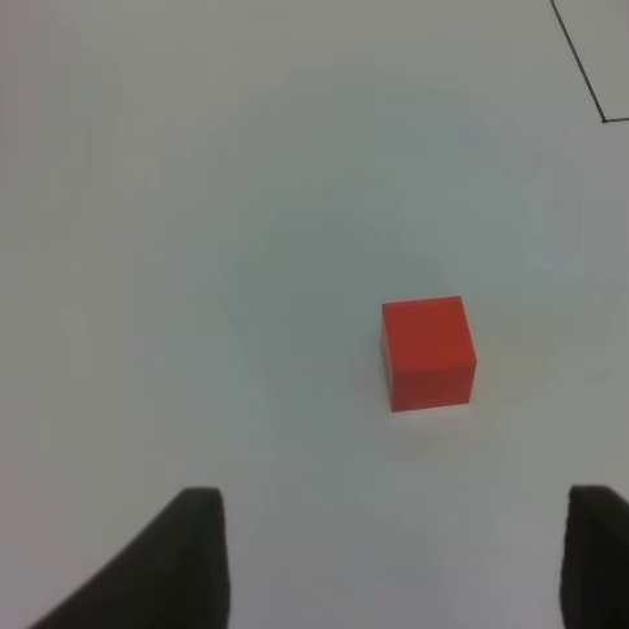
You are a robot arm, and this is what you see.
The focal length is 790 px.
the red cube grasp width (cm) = 4
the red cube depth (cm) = 35
